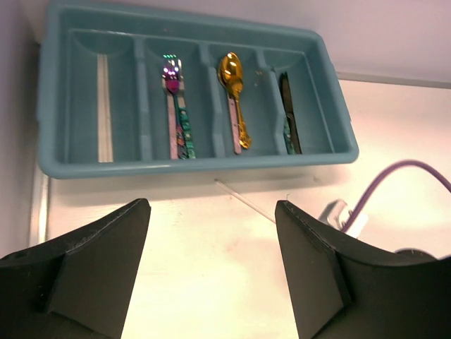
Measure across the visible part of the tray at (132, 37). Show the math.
Physical size ≈ 51.5 cm
Edge pixels: (39, 90), (336, 75)
Size in the image = √((336 - 39)² + (90 - 75)²) = 297 px
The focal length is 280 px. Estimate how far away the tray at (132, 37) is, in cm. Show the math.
Depth = focal length · physical size / size in the image = 280 · 51.5 / 297 = 48.6 cm
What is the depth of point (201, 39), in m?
0.524
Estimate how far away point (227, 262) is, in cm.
46.1
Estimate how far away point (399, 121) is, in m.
0.698
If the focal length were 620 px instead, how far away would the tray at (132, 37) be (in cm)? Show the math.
Depth = focal length · physical size / size in the image = 620 · 51.5 / 297 = 107.5 cm
